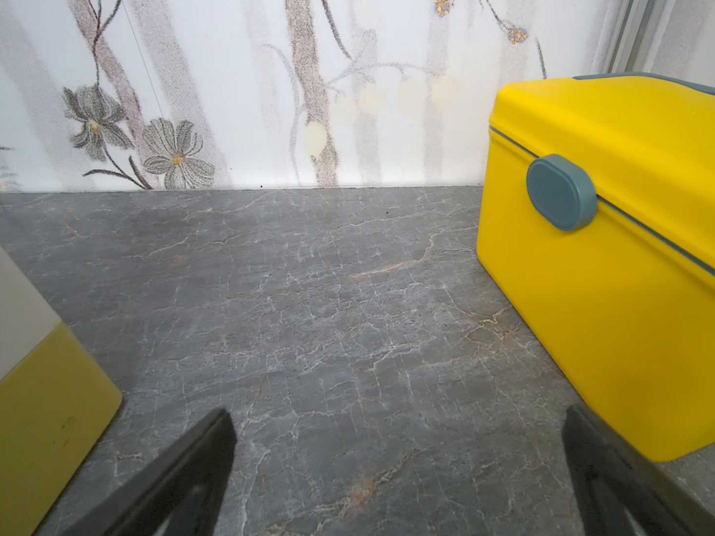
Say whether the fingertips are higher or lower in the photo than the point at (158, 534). Higher
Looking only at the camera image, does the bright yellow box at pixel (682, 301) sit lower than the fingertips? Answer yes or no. No
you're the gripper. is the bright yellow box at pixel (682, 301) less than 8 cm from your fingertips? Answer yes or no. No
